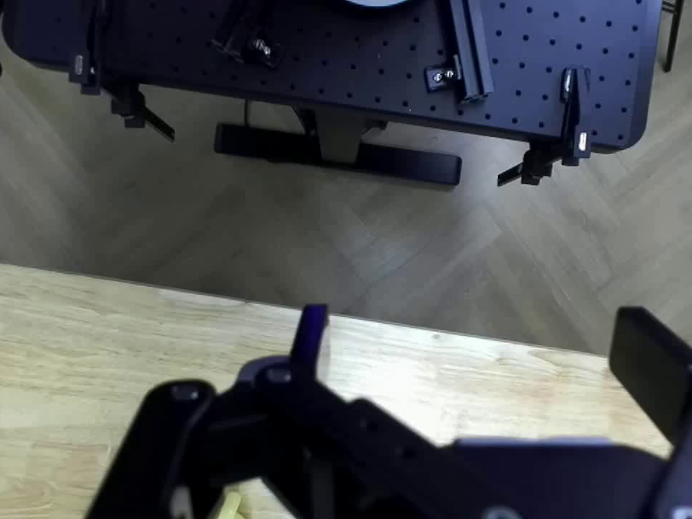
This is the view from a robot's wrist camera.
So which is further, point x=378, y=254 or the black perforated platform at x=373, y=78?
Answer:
Point x=378, y=254.
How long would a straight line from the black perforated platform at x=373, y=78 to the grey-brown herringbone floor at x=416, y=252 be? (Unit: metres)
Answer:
0.886 m.
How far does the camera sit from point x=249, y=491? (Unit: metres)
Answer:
0.635 m.
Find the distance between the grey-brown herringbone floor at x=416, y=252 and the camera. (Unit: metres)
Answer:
1.460 m.
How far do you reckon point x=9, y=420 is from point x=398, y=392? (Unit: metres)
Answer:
0.452 m.
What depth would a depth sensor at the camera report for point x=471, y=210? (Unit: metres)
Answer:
1.462 m.
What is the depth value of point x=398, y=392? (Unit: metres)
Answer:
0.638 m.
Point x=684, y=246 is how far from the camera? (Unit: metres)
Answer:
1.471 m.
